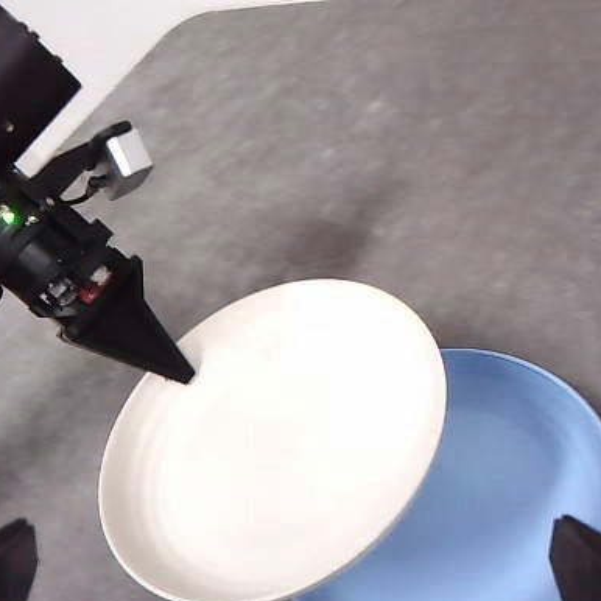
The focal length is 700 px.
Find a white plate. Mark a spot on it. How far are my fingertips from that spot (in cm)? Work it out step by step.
Where the fingertips would meet: pixel (298, 540), depth ≈ 12.3 cm
White plate: pixel (254, 475), depth ≈ 38.5 cm
Ahead = object depth − fingertip depth = 38.5 − 12.3 = 26.2 cm
Right of the fingertips ≈ -2.2 cm
Down from the fingertips ≈ 2.8 cm
Total distance = √(ahead² + right² + down²) = √(26.2² + (-2.2)² + 2.8²) = 26.4 cm
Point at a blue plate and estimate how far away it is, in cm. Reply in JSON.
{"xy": [455, 592], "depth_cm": 38.0}
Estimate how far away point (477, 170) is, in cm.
57.7
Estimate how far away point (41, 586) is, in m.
0.49
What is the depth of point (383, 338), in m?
0.39
